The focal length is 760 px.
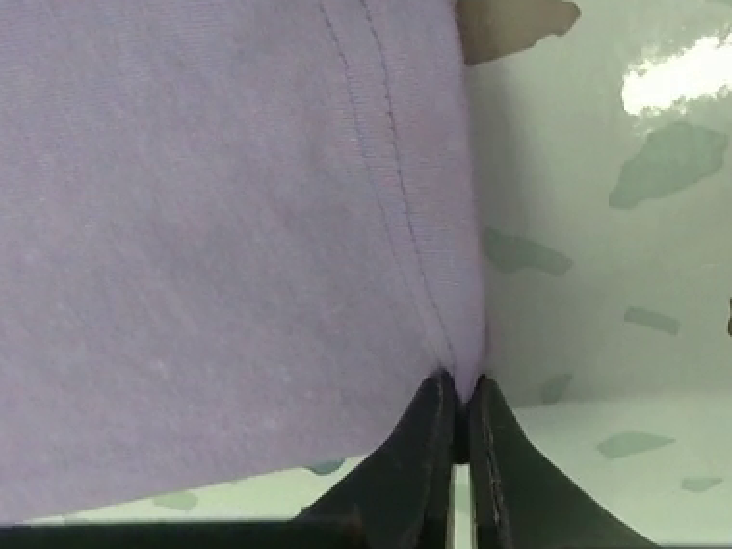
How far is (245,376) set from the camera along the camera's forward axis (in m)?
0.154

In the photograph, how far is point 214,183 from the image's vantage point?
135 mm

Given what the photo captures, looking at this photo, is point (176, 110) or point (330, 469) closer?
point (176, 110)

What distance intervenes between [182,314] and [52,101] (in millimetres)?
43

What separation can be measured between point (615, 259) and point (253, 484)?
94mm

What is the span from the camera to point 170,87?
0.129m

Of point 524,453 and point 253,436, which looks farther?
point 253,436

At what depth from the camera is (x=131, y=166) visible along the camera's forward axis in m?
0.137

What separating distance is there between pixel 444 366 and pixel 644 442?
0.149 feet

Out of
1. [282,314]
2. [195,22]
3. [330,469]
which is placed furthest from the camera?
[330,469]

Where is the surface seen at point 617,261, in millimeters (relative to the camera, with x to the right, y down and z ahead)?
(45, -2, 131)

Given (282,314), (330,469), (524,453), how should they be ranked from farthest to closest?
(330,469), (282,314), (524,453)

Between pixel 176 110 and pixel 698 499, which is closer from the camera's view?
pixel 176 110

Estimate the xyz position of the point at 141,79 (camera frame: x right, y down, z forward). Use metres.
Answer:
(-0.036, -0.031, 0.129)

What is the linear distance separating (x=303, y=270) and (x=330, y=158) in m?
0.022

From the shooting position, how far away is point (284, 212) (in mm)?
135

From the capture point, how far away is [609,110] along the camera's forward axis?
11.9cm

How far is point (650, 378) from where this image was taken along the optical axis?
14.1 centimetres

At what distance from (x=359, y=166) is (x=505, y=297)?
36 mm

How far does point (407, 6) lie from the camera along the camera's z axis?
0.377ft

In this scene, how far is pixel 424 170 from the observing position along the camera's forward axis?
0.415ft

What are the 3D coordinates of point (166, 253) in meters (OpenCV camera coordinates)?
(-0.036, -0.004, 0.144)

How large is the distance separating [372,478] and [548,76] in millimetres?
68
